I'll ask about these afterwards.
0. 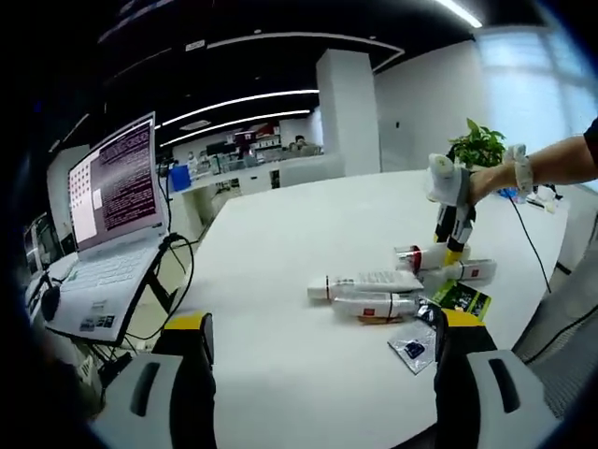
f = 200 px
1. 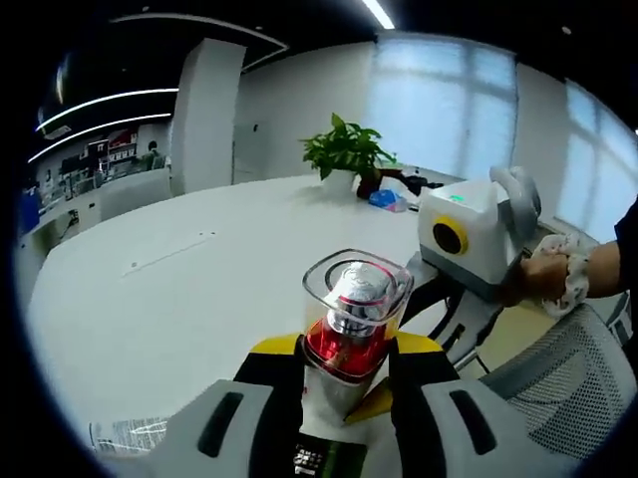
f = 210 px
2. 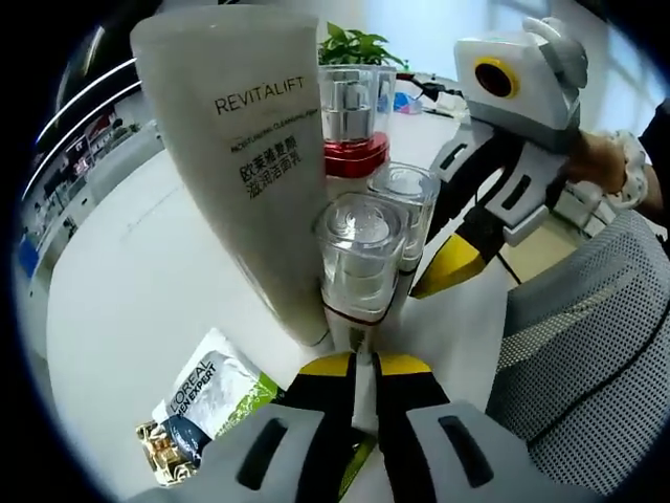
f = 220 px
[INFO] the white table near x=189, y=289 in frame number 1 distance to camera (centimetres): 27
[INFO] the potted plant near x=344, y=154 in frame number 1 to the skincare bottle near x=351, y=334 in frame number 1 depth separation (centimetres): 69
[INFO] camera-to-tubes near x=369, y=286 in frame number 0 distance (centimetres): 29
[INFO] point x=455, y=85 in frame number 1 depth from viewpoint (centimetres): 136
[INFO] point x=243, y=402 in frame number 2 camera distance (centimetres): 12
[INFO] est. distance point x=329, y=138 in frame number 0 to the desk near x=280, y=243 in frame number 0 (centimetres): 275
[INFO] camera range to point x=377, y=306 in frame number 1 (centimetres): 8
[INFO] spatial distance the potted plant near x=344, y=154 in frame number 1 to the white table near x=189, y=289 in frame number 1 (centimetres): 70
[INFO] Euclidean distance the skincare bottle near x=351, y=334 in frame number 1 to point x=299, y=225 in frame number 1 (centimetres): 52
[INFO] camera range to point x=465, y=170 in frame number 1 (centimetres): 165
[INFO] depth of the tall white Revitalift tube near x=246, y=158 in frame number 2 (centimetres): 4
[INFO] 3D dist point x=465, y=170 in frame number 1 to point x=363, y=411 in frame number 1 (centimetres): 210
